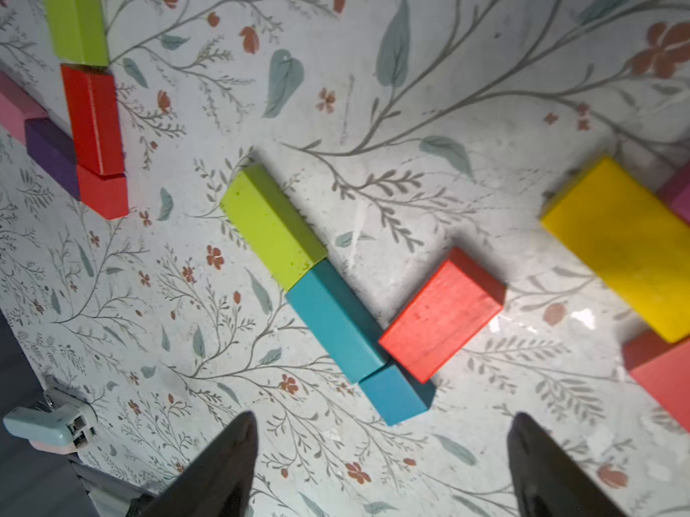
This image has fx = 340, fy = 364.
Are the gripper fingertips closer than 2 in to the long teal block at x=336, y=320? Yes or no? No
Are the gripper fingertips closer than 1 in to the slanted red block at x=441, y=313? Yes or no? No
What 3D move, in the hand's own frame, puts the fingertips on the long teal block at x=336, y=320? 1.1 in to the left, then 1.1 in down, then 3.1 in forward
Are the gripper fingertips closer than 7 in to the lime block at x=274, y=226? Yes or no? Yes
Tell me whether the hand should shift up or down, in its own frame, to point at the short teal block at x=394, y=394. Down
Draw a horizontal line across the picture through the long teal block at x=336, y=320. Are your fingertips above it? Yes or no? No
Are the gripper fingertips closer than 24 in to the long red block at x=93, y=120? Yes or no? Yes
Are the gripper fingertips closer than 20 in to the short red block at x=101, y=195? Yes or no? Yes
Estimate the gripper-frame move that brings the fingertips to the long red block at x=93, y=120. 7.3 in to the left, then 2.1 in up, then 6.2 in forward
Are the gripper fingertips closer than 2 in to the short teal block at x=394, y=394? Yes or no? No
